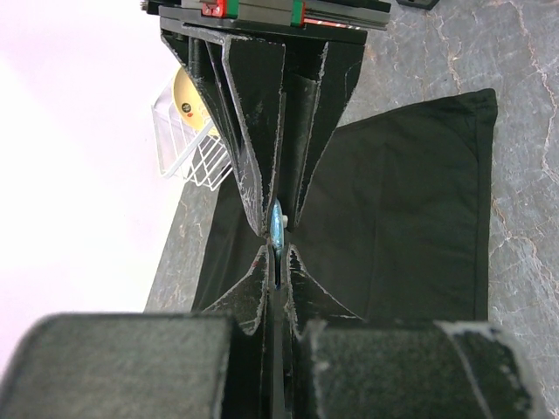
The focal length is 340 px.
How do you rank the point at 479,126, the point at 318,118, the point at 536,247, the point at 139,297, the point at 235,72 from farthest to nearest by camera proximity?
1. the point at 139,297
2. the point at 479,126
3. the point at 536,247
4. the point at 318,118
5. the point at 235,72

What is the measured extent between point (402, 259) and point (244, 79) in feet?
0.899

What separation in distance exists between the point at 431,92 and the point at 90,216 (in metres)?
0.595

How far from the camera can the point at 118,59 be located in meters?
0.690

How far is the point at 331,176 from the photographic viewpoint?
0.447m

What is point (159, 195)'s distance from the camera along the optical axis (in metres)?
0.726

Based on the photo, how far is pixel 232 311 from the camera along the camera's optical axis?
81mm

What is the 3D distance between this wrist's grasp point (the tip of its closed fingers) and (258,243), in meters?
0.345

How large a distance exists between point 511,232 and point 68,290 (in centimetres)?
65.4

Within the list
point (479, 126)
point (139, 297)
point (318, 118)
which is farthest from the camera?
point (139, 297)

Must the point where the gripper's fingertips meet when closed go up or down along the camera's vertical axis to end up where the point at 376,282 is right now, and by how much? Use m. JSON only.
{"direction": "down", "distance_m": 0.054}

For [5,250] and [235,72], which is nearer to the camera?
[235,72]

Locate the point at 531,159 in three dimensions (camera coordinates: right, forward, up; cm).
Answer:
(21.6, 29.6, 4.6)

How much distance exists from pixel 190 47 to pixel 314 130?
71 mm

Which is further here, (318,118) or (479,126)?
(479,126)

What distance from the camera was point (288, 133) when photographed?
0.156 meters

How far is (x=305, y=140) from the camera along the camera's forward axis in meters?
0.147

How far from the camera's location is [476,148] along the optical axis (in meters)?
0.327

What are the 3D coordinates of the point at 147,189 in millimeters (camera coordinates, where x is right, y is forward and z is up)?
(-286, 709, 45)

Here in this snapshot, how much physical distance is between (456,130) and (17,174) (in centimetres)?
64.5

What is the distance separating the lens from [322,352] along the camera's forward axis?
0.032 m

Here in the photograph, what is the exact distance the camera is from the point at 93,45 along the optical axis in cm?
65.6

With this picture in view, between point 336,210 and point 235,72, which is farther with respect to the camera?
point 336,210

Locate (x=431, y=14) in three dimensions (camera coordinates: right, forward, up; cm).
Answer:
(19.1, 44.2, 25.7)

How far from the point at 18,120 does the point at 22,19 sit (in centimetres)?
17.6

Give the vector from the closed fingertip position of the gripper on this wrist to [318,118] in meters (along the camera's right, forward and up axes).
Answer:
(0.015, -0.009, 0.057)

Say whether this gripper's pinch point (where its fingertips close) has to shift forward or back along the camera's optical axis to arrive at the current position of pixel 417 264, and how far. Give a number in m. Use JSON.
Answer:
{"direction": "forward", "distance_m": 0.178}
